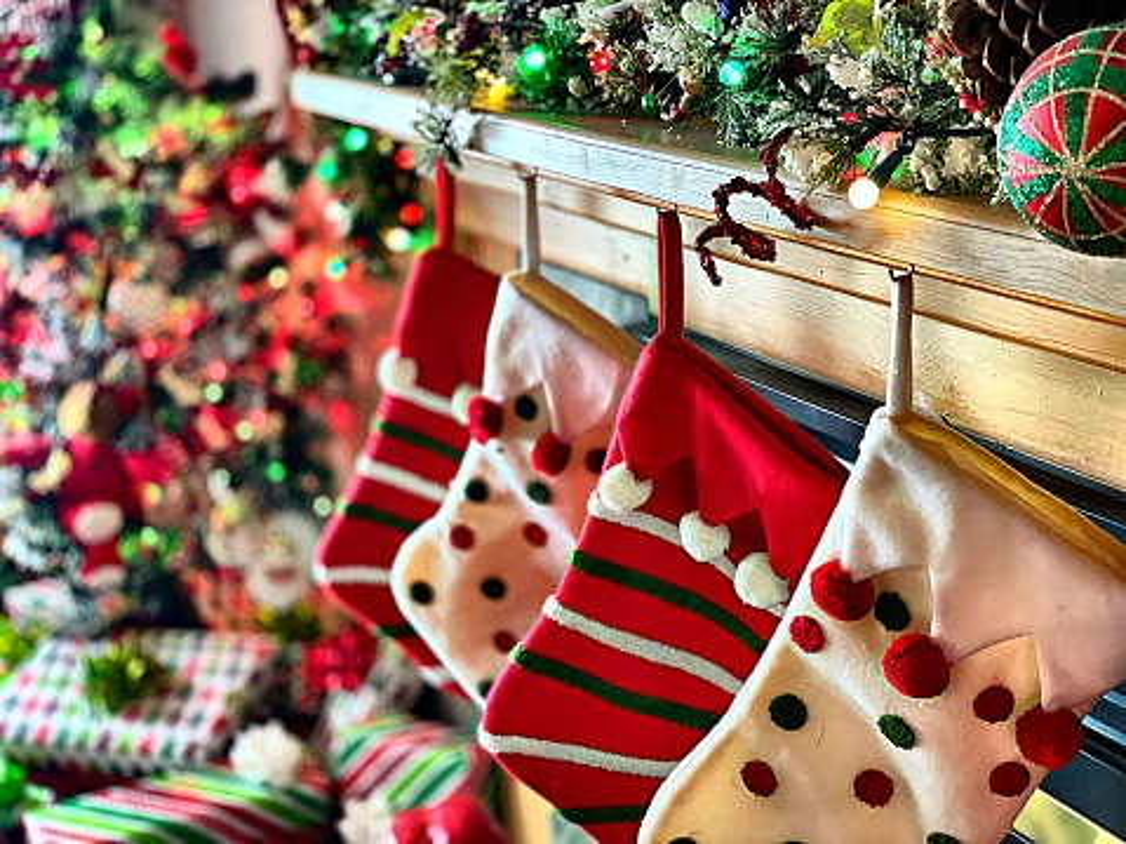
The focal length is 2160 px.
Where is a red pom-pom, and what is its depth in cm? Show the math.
Pixel: (1049, 737)
Edges: (1016, 732), (1082, 741)
Span in pixels = sqrt((1082 - 1016)^2 + (741 - 732)^2) = 67 px
Real span ≈ 3.5 cm
Distance = focal length * real span / span in pixels = 2160 * 3.5 / 67 = 112.8 cm
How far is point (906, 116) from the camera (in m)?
1.124
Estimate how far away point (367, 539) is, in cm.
162.9
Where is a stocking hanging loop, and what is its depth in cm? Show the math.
Pixel: (901, 344)
Edges: (899, 419), (903, 271)
Span in pixels = sqrt((903 - 899)^2 + (419 - 271)^2) = 148 px
Real span ≈ 8.0 cm
Distance = focal length * real span / span in pixels = 2160 * 8.0 / 148 = 116.8 cm
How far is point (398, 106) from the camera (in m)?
1.536
